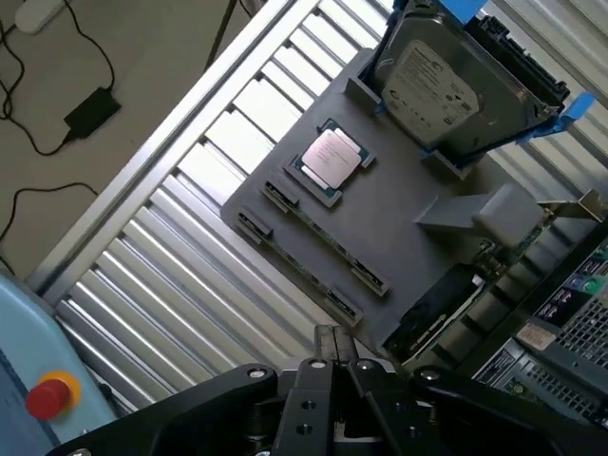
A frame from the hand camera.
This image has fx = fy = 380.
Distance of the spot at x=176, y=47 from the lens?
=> It's 123.9 cm away.
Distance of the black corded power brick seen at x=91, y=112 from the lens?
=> It's 126.6 cm away.
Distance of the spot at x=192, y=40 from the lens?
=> It's 123.5 cm away.
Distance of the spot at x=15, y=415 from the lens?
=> It's 32.4 cm away.
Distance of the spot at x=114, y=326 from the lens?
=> It's 36.3 cm away.
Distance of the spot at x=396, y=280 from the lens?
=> It's 34.8 cm away.
